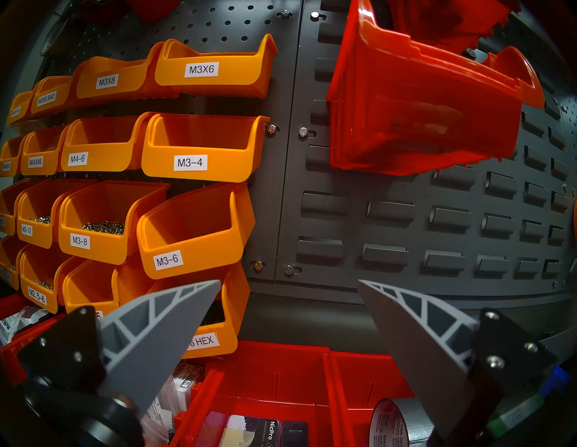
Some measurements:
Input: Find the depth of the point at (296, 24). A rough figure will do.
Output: 23 cm
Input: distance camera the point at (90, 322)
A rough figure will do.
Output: 5 cm
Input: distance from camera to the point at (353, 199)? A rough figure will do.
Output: 24 cm
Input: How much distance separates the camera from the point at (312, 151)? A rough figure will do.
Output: 23 cm
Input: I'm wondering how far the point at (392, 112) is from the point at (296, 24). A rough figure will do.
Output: 23 cm
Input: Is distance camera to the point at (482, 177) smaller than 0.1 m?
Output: no
